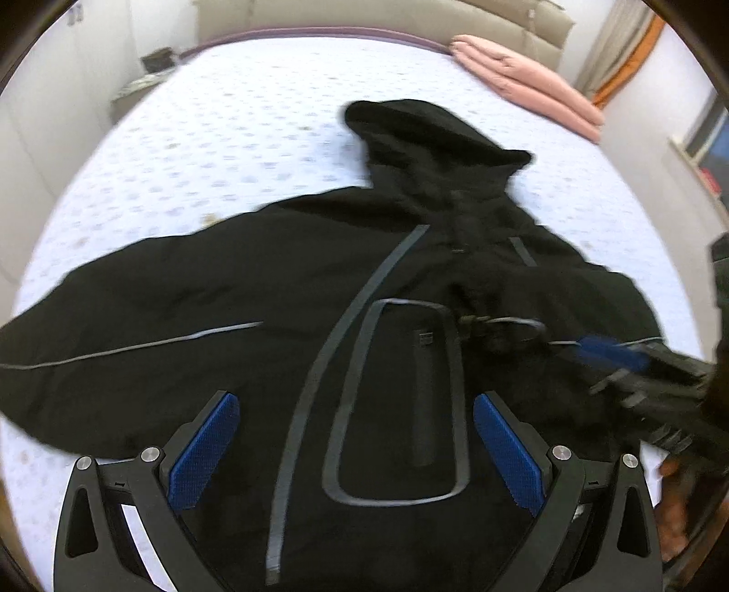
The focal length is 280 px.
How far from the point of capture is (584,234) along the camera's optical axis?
38.1cm

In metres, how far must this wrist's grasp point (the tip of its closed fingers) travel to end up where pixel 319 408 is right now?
0.074

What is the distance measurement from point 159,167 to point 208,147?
0.277 ft

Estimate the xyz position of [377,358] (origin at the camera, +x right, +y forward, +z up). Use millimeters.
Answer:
(13, 215, -36)

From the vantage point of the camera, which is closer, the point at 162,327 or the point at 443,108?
the point at 162,327

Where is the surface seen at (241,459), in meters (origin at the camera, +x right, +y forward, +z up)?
(-0.081, 0.160, -0.101)

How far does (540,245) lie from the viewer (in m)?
0.295

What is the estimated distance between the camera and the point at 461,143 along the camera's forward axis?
32.1 cm

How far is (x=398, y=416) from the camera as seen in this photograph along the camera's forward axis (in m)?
0.198

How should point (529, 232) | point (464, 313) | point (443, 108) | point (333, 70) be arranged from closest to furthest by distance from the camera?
point (464, 313) < point (529, 232) < point (443, 108) < point (333, 70)

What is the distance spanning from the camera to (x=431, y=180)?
288 mm

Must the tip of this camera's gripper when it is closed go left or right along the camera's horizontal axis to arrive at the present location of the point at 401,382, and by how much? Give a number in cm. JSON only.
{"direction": "right", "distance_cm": 3.2}

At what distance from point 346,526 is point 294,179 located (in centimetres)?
36.0

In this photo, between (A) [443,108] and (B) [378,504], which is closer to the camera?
(B) [378,504]

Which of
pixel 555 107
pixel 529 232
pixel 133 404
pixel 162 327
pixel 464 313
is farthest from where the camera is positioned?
pixel 555 107

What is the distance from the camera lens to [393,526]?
15.7 cm

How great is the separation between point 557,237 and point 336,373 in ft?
1.109

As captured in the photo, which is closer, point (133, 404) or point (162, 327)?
point (133, 404)

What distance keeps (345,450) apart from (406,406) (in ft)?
0.185

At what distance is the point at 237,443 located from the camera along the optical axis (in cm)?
16.5

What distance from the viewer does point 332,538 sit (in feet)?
0.481

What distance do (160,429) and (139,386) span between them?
0.040 m

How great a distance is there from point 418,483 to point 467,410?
0.070 m

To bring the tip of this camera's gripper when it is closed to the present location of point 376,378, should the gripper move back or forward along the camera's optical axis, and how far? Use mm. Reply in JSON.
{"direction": "forward", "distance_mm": 78}

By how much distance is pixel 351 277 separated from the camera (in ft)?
0.786

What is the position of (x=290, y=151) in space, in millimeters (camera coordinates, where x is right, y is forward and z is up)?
(-97, 343, 224)

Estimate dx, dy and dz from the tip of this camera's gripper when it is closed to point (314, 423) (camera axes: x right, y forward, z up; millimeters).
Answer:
(-32, 54, -44)
